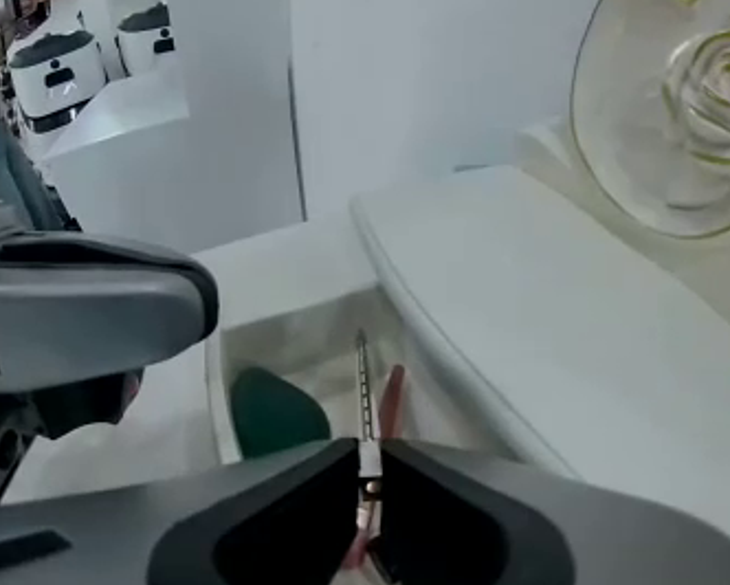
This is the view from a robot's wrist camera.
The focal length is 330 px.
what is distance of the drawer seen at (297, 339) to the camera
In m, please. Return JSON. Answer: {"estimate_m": 0.170}
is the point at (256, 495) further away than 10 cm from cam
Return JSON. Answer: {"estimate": false}
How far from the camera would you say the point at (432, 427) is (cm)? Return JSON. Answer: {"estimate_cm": 17.5}
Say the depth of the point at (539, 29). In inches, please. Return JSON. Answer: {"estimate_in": 6.4}
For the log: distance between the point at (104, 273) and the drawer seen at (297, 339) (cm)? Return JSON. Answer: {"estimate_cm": 10.4}
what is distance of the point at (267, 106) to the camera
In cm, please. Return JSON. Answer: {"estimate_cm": 63.5}
